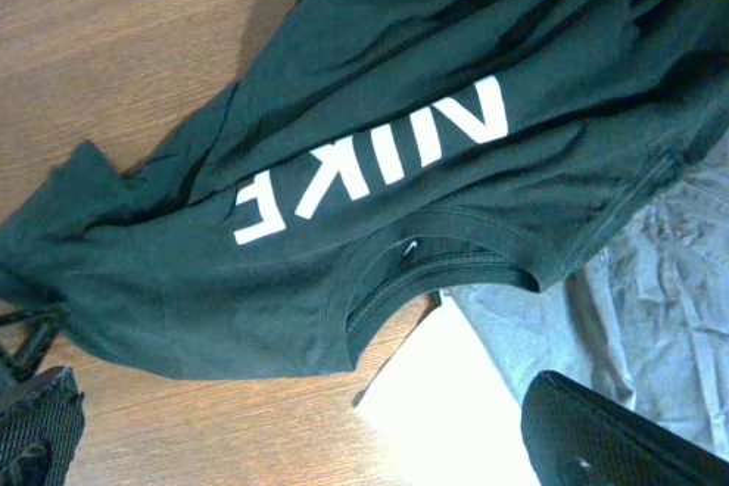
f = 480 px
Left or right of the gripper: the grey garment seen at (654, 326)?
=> right
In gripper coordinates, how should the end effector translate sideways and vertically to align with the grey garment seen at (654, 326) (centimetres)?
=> right: 26.8 centimetres, down: 15.3 centimetres
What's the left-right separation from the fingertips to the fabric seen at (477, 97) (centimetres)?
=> right: 13.5 centimetres
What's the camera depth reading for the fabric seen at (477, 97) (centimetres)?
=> around 37.3 centimetres
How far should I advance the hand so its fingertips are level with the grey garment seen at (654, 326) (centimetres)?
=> around 22.5 centimetres
